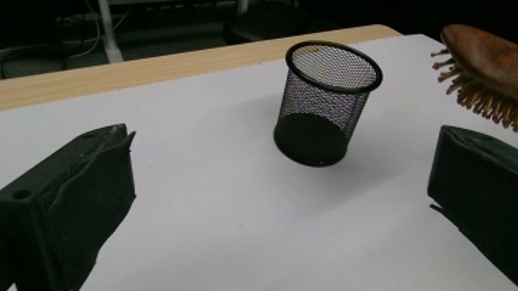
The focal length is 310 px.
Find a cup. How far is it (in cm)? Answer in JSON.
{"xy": [333, 109], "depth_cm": 27.4}
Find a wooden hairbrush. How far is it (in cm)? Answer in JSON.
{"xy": [508, 80], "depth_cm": 17.9}
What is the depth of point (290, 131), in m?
0.31
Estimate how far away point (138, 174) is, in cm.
28.8
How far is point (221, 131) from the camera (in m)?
0.35
